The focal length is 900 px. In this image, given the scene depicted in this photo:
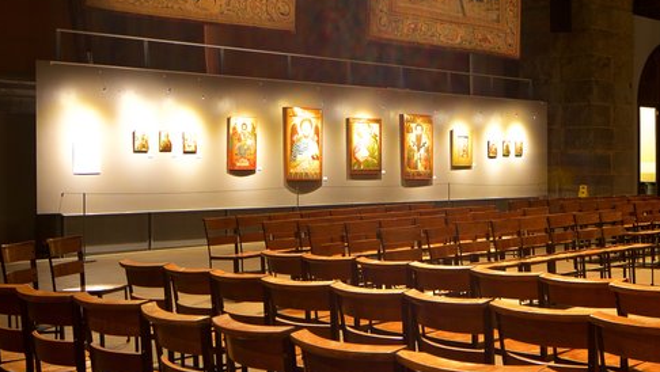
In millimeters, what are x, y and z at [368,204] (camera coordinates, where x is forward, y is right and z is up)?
(17496, 768, -359)

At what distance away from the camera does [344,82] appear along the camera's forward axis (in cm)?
1852

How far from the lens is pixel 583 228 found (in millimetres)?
11768

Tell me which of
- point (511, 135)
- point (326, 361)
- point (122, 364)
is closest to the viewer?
point (326, 361)

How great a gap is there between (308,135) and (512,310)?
13.2 metres

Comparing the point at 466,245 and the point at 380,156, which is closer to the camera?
the point at 466,245

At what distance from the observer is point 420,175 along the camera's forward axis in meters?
18.1

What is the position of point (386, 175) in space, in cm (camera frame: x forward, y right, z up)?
(1768, 112, 20)

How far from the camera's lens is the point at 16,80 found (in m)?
15.4

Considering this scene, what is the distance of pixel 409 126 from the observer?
18.0m

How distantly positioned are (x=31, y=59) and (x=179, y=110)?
9.05ft

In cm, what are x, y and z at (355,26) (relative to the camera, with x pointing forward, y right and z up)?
(1899, 56, 330)

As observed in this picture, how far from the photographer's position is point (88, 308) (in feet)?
13.0

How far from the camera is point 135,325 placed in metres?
3.84

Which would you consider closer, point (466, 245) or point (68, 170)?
point (466, 245)

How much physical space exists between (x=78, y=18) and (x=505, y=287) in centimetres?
1246

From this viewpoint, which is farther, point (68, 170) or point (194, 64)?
point (194, 64)

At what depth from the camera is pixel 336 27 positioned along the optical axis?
18675 mm

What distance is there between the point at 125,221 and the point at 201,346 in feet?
41.3

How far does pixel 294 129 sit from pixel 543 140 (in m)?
7.17

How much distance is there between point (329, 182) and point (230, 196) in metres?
2.14

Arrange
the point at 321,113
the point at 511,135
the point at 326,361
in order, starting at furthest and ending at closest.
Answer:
the point at 511,135 > the point at 321,113 > the point at 326,361

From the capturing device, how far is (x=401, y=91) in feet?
58.8
